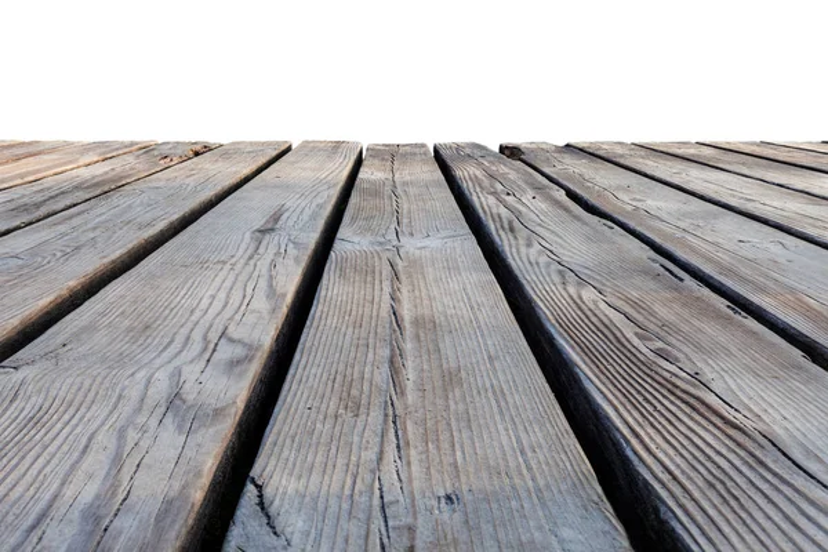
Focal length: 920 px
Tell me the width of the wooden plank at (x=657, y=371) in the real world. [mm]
156
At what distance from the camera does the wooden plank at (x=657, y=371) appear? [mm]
716
